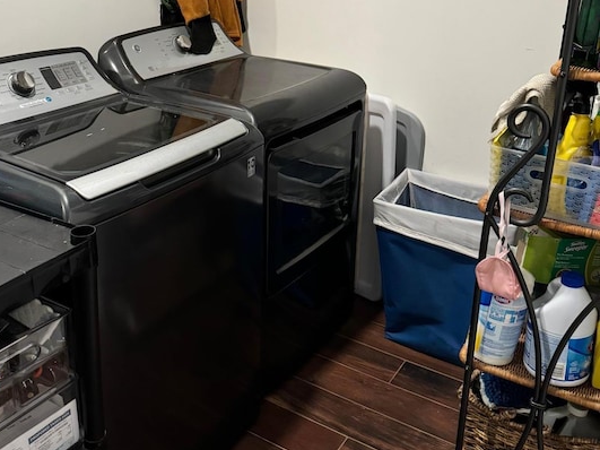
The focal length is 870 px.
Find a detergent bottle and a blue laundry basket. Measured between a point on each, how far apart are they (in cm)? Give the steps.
Detergent bottle: pixel (501, 325), depth ≈ 186.7 cm
Blue laundry basket: pixel (428, 259), depth ≈ 260.3 cm
Gap across the image ≈ 3.9 cm
Depth gap = 260.3 - 186.7 = 73.6 cm
Straight-line distance = sqrt(gap across the image^2 + depth gap^2) = sqrt(3.9^2 + 73.6^2) = 73.7 cm
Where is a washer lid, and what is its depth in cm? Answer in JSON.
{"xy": [105, 144], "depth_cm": 196.7}
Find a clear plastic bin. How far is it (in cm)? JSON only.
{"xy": [1, 441], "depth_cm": 154.3}
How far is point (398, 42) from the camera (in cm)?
284.5
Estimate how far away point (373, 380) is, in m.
2.59
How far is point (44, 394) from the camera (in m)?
1.60
